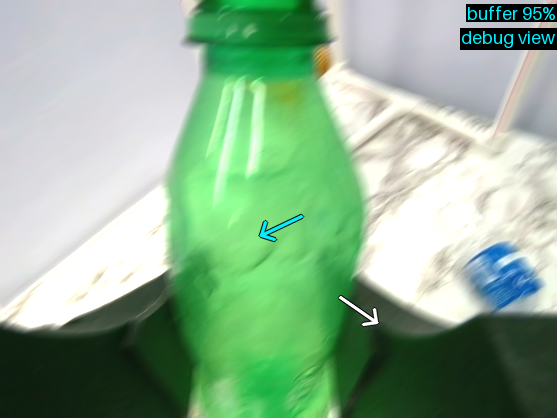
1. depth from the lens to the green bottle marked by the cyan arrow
0.072 m.
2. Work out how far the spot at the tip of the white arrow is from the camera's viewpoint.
0.074 m.
